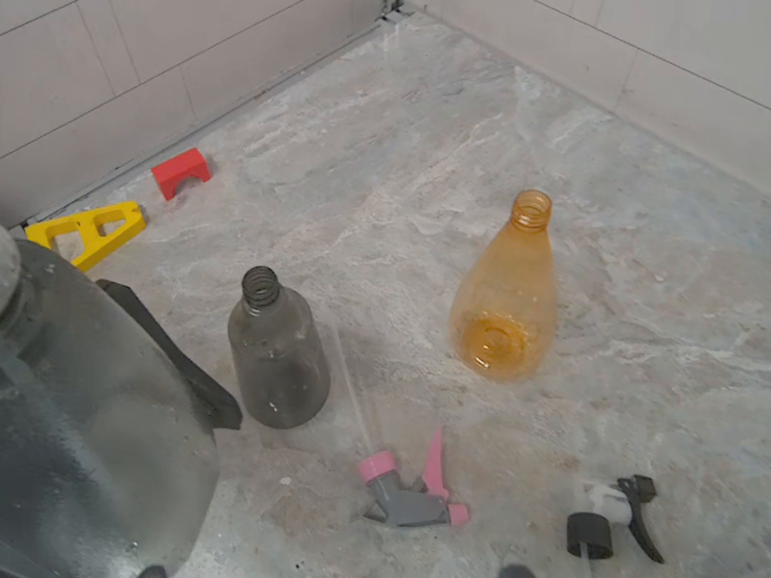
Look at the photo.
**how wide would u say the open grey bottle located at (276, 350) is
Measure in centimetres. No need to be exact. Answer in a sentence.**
From the image, the width of the open grey bottle located at (276, 350) is estimated at 7 centimetres.

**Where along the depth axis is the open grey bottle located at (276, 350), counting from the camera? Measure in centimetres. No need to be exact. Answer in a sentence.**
The range from the camera to the open grey bottle located at (276, 350) is 44 centimetres.

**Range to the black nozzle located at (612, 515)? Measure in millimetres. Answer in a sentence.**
In this image, the depth of the black nozzle located at (612, 515) is roughly 443 millimetres.

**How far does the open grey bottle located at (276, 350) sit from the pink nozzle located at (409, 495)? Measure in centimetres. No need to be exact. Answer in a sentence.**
A straight line from the pink nozzle located at (409, 495) to the open grey bottle located at (276, 350) would be 15 centimetres long.

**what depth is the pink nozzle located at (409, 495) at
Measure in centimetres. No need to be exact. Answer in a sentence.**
From the viewpoint of this photo, the pink nozzle located at (409, 495) is 46 centimetres away.

